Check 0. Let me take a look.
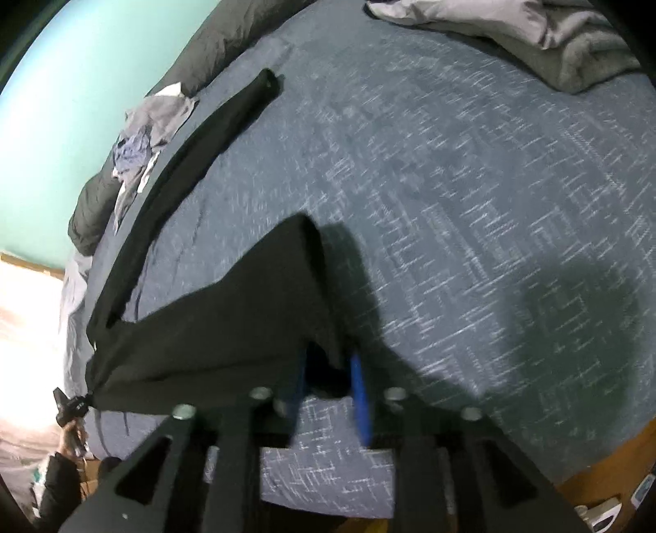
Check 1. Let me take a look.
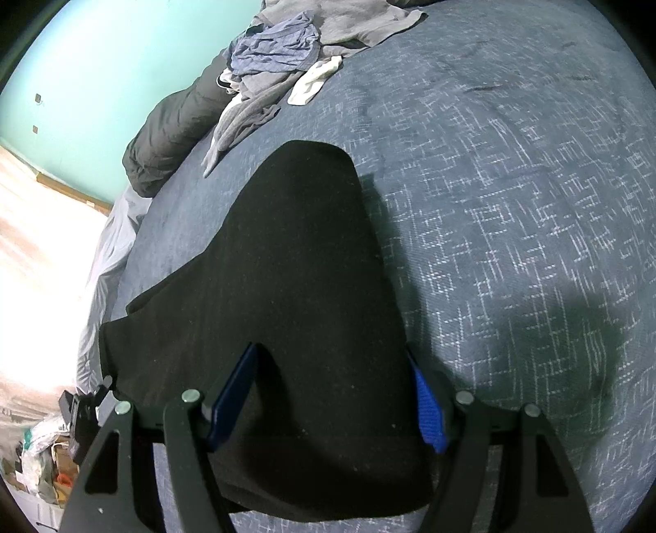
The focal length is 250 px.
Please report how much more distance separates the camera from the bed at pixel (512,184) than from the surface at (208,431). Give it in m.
0.046
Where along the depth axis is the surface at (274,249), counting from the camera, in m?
0.130
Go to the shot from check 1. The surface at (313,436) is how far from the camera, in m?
0.087
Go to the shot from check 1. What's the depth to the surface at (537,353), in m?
0.080
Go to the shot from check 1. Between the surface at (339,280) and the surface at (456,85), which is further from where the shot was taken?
surface at (456,85)
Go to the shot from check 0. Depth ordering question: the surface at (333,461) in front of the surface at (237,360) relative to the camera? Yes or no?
Yes.
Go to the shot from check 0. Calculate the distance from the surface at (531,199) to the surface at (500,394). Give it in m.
0.091
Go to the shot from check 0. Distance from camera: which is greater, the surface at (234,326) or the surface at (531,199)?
surface at (234,326)
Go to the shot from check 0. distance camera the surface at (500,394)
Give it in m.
0.077
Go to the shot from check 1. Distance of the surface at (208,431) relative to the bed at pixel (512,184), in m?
0.182
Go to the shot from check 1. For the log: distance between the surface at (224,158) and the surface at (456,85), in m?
0.416
